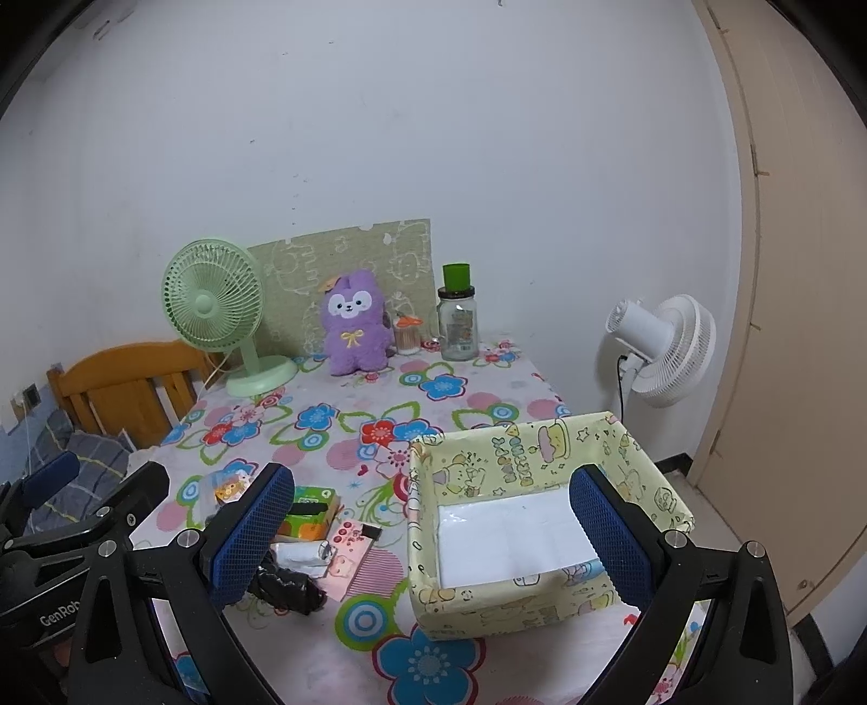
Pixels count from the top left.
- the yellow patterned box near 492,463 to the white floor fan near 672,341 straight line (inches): 24
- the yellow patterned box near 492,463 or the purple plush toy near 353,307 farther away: purple plush toy
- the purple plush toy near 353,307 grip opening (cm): 12
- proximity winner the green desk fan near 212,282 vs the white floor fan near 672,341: green desk fan
